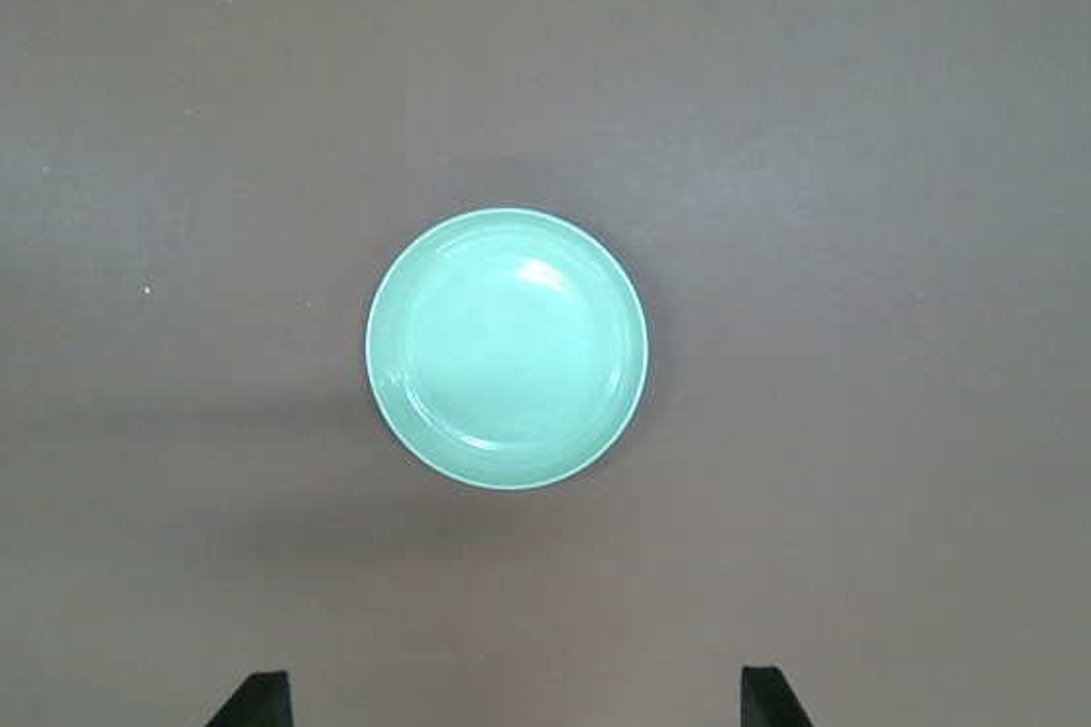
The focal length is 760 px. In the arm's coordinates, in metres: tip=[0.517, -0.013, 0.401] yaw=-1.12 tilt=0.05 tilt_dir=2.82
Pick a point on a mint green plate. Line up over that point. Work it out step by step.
Mint green plate: pixel (508, 344)
Spot straight below the gripper: (566, 404)
Gap right in the picture ~ -0.042 m
Gap up in the picture ~ 0.045 m
Picture right, in the arm's axes = (cos(yaw), sin(yaw)) = (cos(-1.12), sin(-1.12)) = (0.436, -0.900)
Picture up, in the arm's axes = (-sin(yaw), cos(yaw)) = (0.900, 0.436)
Move = gap right * picture right + gap up * picture up = -0.042 * (0.436, -0.900) + 0.045 * (0.900, 0.436) = (0.022, 0.057) m
New position = tip + move = (0.517, -0.013) + (0.022, 0.057) = (0.539, 0.044) m
Length of the move = sqrt(0.022**2 + 0.057**2) = 0.061 m
Already lined up (within 0.02 m)? 0.061 >= 0.02, so no
